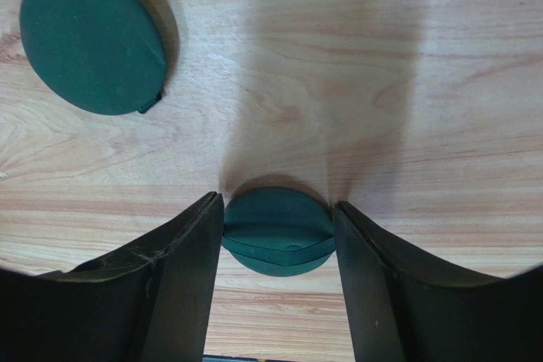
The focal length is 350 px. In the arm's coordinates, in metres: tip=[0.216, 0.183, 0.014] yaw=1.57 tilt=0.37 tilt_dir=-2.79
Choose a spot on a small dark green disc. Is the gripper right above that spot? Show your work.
Small dark green disc: at (277, 233)
Going straight down, the gripper lands at: (279, 206)
Offset right in the image ≈ 0.000 m
Offset up in the image ≈ -0.006 m
Image right, in the arm's axes = (cos(yaw), sin(yaw)) = (cos(1.57), sin(1.57)) = (0.001, 1.000)
Image up, in the arm's axes = (-sin(yaw), cos(yaw)) = (-1.000, 0.001)
Move = offset right × image right + offset up × image up = 0.000 × (0.001, 1.000) + (-0.006) × (-1.000, 0.001) = (0.006, 0.000) m
Target = tip + move = (0.216, 0.183) + (0.006, 0.000) = (0.222, 0.183) m
Distance to move = √(0.006² + 0.000²) = 0.006 m
Lined up (within 0.02 m)? 0.006 < 0.02, so yes
